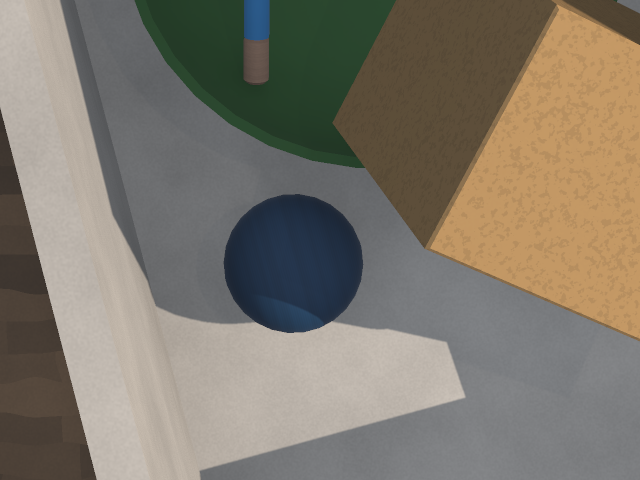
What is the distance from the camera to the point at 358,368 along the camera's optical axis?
610 millimetres

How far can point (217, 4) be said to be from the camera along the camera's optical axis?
611mm

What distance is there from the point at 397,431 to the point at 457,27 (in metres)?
0.146

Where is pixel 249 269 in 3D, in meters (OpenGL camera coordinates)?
(-0.020, -0.008, -0.578)

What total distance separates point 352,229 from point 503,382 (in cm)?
6.6

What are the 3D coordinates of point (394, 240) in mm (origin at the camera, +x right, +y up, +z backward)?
(22, 0, -614)

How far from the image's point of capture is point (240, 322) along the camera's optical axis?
612mm

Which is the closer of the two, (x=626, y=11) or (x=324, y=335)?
(x=626, y=11)

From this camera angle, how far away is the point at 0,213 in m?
0.618

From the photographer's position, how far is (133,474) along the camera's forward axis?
441 mm

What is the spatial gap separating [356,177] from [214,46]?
58 mm

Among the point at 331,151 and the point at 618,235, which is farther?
the point at 331,151

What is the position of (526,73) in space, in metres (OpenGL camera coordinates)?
(0.047, 0.037, -0.467)

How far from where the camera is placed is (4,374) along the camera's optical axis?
2.010ft

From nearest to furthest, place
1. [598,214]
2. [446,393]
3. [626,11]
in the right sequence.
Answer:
1. [598,214]
2. [626,11]
3. [446,393]

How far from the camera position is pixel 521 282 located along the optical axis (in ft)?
1.591

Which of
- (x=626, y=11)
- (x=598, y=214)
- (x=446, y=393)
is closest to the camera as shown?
(x=598, y=214)

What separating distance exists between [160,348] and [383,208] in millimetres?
82

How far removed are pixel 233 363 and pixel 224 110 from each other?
7.8 cm

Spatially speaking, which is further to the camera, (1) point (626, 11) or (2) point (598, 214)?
(1) point (626, 11)

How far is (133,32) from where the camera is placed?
2.040 feet

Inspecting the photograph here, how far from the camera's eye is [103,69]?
620 mm

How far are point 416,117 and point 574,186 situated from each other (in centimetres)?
5.2
